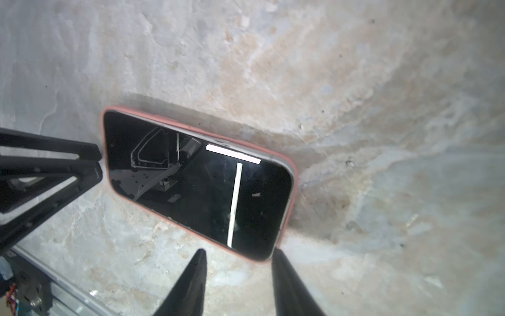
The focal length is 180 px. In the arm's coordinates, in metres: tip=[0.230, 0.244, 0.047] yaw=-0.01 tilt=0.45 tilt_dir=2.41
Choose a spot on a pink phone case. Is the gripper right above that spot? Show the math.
Pink phone case: pixel (125, 110)
Going straight down, the gripper lands at: (250, 232)
Offset right in the picture ≈ -0.092 m
Offset up in the picture ≈ 0.076 m
Picture right, in the arm's axes = (cos(yaw), sin(yaw)) = (cos(-0.01), sin(-0.01)) = (1.000, -0.010)
Picture up, in the arm's axes = (-sin(yaw), cos(yaw)) = (0.010, 1.000)
Move = offset right · picture right + offset up · picture up = -0.092 · (1.000, -0.010) + 0.076 · (0.010, 1.000) = (-0.091, 0.077) m
New position = tip + move = (0.230, 0.244) + (-0.091, 0.077) = (0.139, 0.321) m
Length of the move = √((-0.091)² + 0.077²) = 0.119 m
Lined up (within 0.02 m)? 0.119 ≥ 0.02, so no
